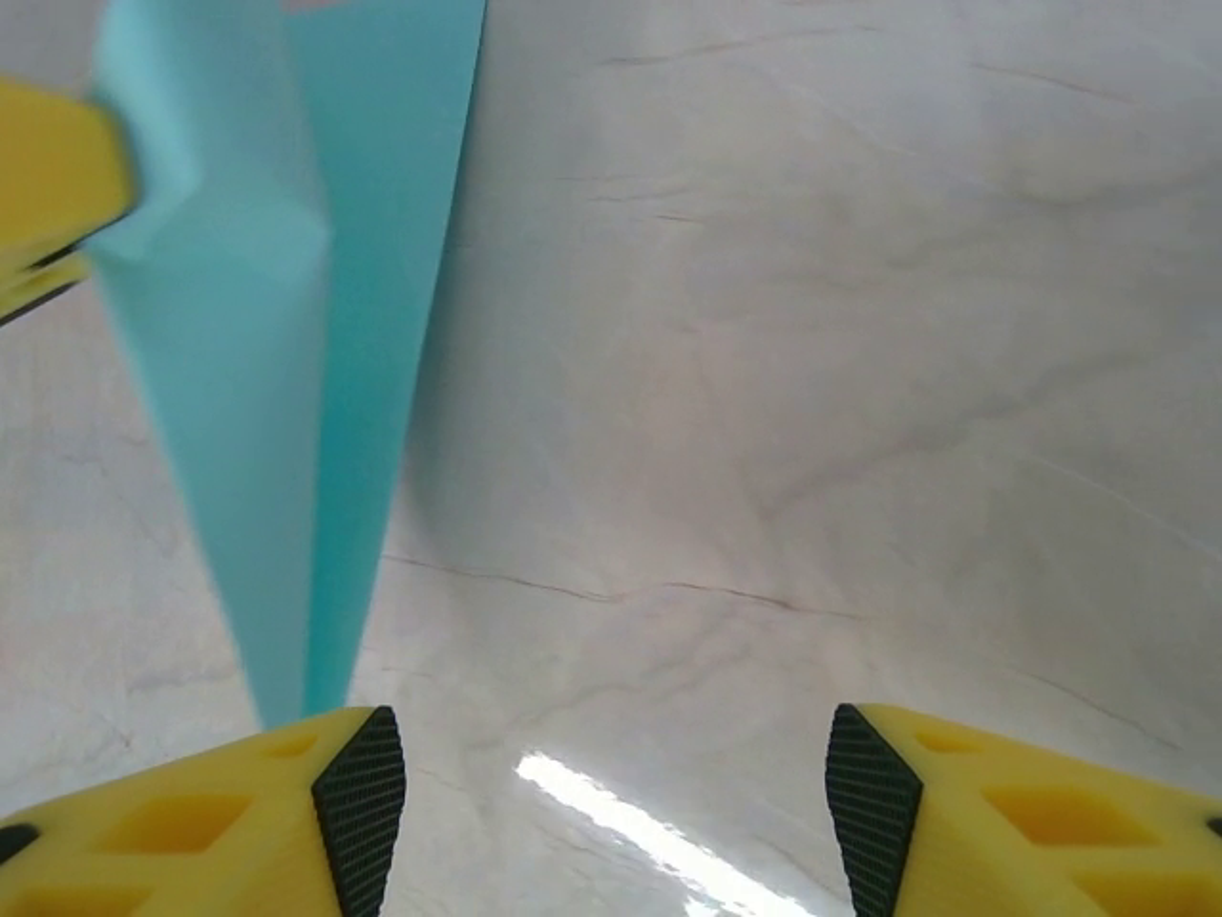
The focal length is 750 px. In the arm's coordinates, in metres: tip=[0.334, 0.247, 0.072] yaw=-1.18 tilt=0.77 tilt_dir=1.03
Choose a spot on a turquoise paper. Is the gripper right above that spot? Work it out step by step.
Turquoise paper: pixel (270, 285)
Spot straight below the gripper: (764, 679)
Error right in the image: about -0.061 m
Error up in the image: about 0.068 m
Image right, in the arm's axes = (cos(yaw), sin(yaw)) = (cos(-1.18), sin(-1.18)) = (0.381, -0.925)
Image up, in the arm's axes = (-sin(yaw), cos(yaw)) = (0.925, 0.381)
Move = error right * image right + error up * image up = -0.061 * (0.381, -0.925) + 0.068 * (0.925, 0.381) = (0.040, 0.082) m
Target = tip + move = (0.334, 0.247) + (0.040, 0.082) = (0.374, 0.329) m
Distance to move = sqrt(0.040^2 + 0.082^2) = 0.091 m
Lined up (within 0.02 m)? 0.091 >= 0.02, so no
